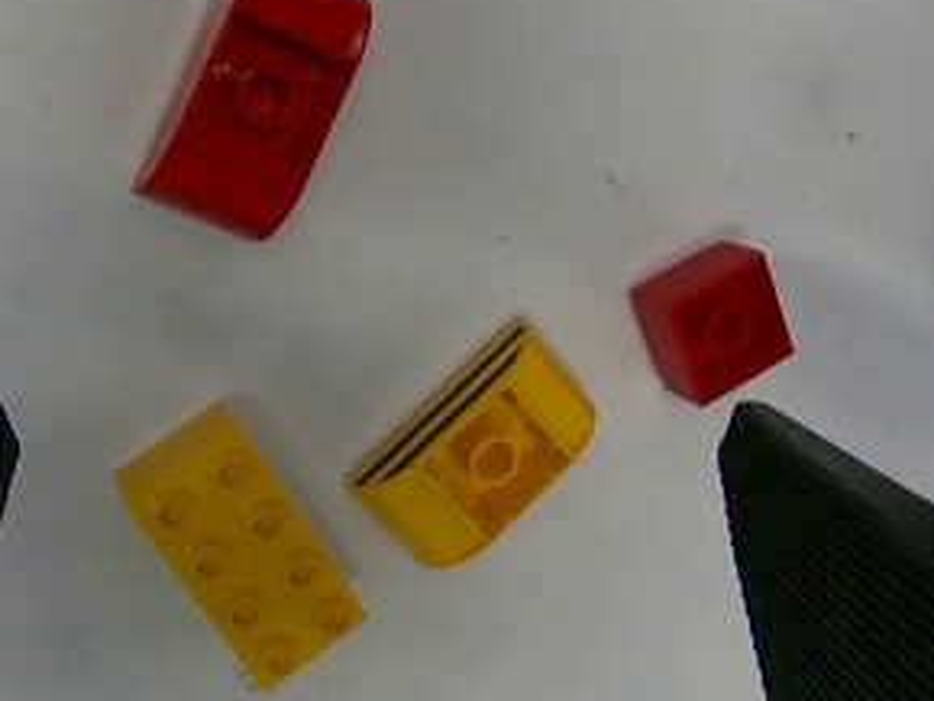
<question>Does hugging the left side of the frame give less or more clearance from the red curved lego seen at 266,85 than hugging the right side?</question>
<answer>Less</answer>
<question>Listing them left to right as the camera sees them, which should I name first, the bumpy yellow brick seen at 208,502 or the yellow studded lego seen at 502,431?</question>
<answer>The bumpy yellow brick</answer>
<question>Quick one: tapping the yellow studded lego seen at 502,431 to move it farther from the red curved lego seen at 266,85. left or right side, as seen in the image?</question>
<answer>Left</answer>
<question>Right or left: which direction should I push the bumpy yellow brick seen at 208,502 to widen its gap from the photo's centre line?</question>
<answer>Left</answer>
